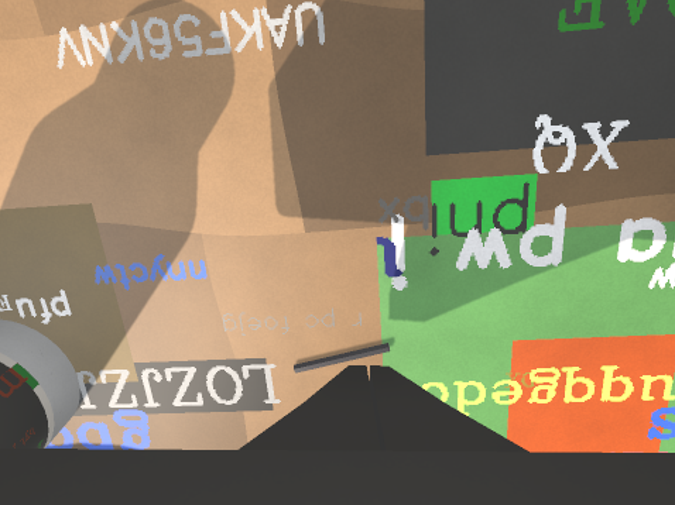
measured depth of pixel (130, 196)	0.138 m
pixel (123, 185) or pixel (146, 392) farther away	pixel (146, 392)
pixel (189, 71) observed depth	0.125 m
